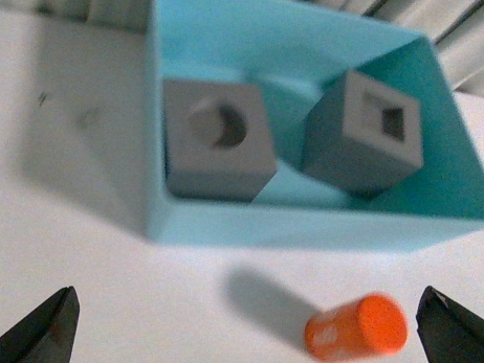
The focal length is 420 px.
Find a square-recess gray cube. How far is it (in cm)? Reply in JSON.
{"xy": [337, 156], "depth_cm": 41.1}
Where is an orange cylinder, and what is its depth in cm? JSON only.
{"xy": [355, 327], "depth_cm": 31.0}
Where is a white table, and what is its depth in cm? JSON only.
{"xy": [2, 261], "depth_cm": 33.0}
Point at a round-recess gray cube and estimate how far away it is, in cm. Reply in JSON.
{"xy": [194, 160], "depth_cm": 32.3}
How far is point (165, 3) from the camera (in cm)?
40.4
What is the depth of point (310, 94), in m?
0.514
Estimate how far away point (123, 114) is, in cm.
42.0
